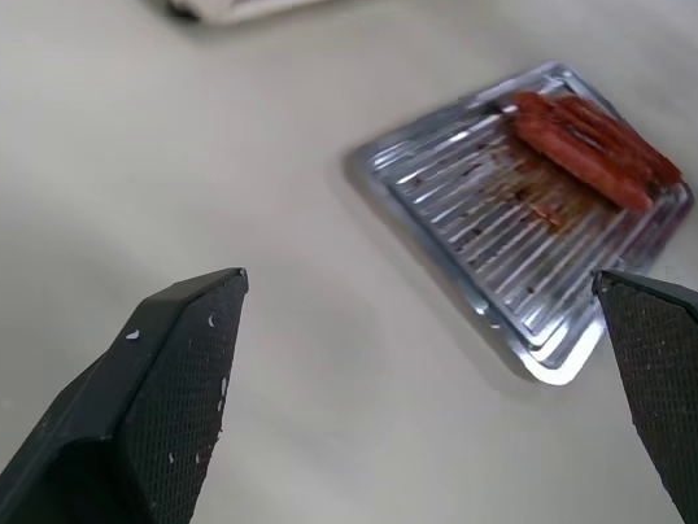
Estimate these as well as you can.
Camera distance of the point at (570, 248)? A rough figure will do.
approx. 259 mm
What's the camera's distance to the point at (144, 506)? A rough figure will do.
approx. 64 mm
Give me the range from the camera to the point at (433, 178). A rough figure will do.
approx. 245 mm
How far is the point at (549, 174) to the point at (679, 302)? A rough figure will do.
approx. 223 mm
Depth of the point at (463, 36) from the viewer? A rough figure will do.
approx. 318 mm
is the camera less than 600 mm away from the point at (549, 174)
yes
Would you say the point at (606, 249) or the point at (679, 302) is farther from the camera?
the point at (606, 249)
